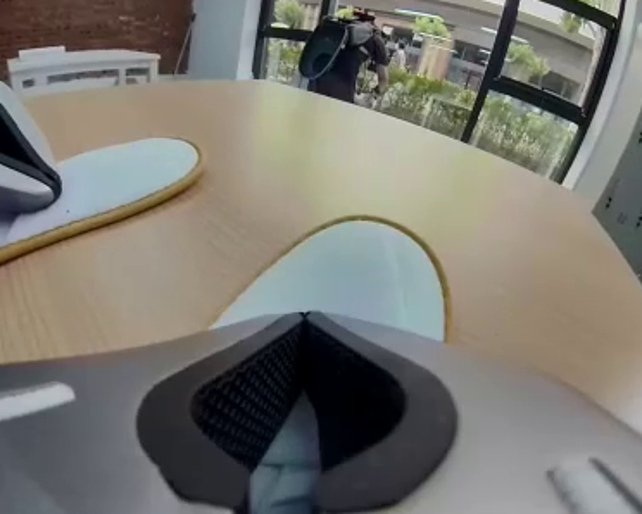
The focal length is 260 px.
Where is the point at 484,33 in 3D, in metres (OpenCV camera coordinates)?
(1.391, -1.704, 1.398)

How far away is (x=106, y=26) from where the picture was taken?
1.541 meters

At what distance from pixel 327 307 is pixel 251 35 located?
11.030ft

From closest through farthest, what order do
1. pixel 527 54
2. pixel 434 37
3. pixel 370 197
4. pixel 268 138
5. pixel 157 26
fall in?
pixel 370 197, pixel 268 138, pixel 527 54, pixel 434 37, pixel 157 26

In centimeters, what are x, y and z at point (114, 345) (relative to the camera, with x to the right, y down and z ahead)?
(-8.9, 4.5, 9.9)

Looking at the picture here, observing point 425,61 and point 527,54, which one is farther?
point 425,61

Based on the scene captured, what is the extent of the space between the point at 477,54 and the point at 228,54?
8.834 feet

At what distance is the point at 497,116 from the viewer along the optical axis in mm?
1732

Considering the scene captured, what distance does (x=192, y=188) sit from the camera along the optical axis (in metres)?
0.193

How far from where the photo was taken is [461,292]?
17.4 cm

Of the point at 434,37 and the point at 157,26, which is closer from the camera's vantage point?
the point at 434,37

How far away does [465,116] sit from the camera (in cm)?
187.6

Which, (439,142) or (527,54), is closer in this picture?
(439,142)

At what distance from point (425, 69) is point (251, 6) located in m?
2.063

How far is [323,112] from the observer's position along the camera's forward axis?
1.612 ft

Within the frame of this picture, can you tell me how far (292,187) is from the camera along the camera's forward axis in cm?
23.0

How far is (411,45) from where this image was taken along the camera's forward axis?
173.5cm

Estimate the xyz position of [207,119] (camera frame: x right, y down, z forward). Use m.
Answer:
(-0.168, -0.194, 0.322)

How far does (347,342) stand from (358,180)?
211 mm

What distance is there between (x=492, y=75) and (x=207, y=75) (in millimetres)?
3253

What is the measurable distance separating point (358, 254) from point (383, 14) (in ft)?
8.808

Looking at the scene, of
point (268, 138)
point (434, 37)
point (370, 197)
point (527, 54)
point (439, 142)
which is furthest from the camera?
point (434, 37)

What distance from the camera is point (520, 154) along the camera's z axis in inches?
71.66
